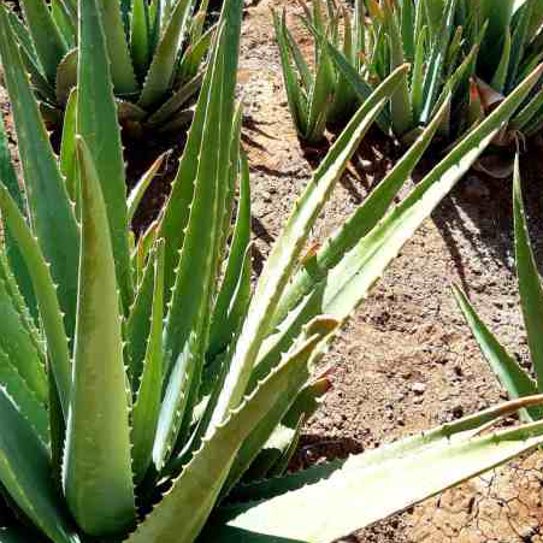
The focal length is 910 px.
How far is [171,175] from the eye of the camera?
2.78m

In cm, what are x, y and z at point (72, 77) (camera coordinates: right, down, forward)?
(-57, -56, 263)

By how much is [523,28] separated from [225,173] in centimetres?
159

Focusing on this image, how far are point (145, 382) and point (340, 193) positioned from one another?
1547 millimetres

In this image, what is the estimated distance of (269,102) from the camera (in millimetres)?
3013

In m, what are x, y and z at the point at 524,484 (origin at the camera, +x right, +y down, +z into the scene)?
(0.56, 0.47, 2.02)

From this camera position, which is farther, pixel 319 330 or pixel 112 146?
pixel 112 146

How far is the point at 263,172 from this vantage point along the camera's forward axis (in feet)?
9.06

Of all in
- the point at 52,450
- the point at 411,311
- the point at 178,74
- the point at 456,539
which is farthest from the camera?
the point at 178,74

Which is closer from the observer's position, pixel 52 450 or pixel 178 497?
pixel 178 497

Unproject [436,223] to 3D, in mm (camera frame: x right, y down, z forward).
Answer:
(478, -140, 2642)

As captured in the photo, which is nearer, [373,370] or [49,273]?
[49,273]

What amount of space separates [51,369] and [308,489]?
1.33ft

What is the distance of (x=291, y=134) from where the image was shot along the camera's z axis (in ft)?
9.49

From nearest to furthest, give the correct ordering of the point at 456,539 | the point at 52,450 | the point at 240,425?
the point at 240,425
the point at 52,450
the point at 456,539

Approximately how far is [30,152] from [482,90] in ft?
5.23

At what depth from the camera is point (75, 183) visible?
1594 mm

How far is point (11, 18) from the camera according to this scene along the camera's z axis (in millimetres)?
2700

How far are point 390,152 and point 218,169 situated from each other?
4.94 feet

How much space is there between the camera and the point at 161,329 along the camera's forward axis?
132 cm

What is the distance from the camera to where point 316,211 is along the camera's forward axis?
1335 mm

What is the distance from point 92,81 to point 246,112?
152cm

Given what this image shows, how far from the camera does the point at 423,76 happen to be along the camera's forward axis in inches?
105
